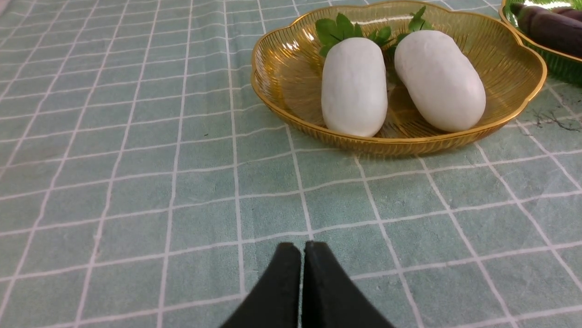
| camera distance the amber plate located at <513, 67> minus the surface at <203, 194> | 6.4 cm |
| viewer distance to the surface at <93, 71> | 47.3 cm |
| distance from the surface at <111, 28> to the surface at <167, 95> | 20.9 cm |
